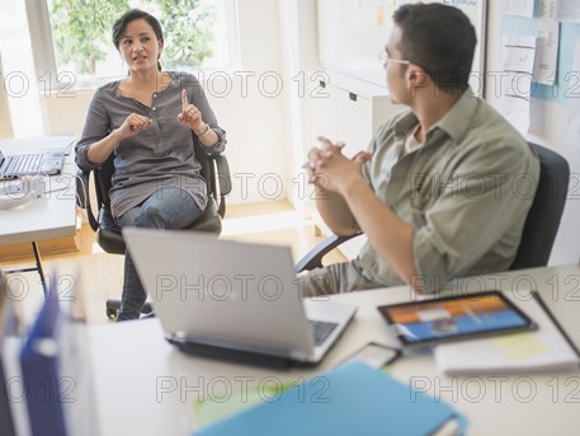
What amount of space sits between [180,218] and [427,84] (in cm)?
126

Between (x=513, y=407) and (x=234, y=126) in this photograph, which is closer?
(x=513, y=407)

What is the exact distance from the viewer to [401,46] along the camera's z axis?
5.57 ft

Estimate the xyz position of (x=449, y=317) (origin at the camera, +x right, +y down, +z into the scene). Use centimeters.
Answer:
(30, 19, 130)

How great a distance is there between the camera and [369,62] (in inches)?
128

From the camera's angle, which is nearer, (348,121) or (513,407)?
(513,407)

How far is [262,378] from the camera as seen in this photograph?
1.18m

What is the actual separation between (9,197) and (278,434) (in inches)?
62.6

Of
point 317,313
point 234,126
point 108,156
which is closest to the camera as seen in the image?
point 317,313

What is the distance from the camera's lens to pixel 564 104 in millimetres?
1940

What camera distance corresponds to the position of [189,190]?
275 cm

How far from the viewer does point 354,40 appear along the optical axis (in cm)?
337

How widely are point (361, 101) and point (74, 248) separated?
77.0 inches

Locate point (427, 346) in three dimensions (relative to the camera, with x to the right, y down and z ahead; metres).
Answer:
(0.25, 0.23, 1.23)

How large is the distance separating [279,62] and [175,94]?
1.59m

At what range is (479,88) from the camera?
91.8 inches

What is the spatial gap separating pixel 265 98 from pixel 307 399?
3.55 m

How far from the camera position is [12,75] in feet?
13.0

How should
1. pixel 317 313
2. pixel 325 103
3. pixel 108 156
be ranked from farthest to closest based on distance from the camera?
pixel 325 103 → pixel 108 156 → pixel 317 313

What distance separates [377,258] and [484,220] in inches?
15.1

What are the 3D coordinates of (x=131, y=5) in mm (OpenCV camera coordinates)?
(-944, -1261, 4070)

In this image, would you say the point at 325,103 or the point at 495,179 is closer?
the point at 495,179

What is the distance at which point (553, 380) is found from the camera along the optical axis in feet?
3.78
